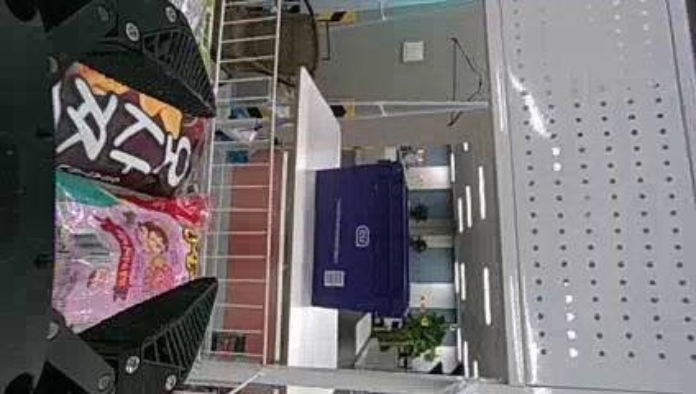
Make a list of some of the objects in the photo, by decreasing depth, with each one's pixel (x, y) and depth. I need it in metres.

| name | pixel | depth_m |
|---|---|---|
| green potted plant | [421, 334] | 8.014 |
| brown wicker chair | [299, 32] | 1.639 |
| dark blue box | [361, 215] | 1.249 |
| white perforated metal panel | [590, 120] | 0.356 |
| pink snack bag | [115, 253] | 0.233 |

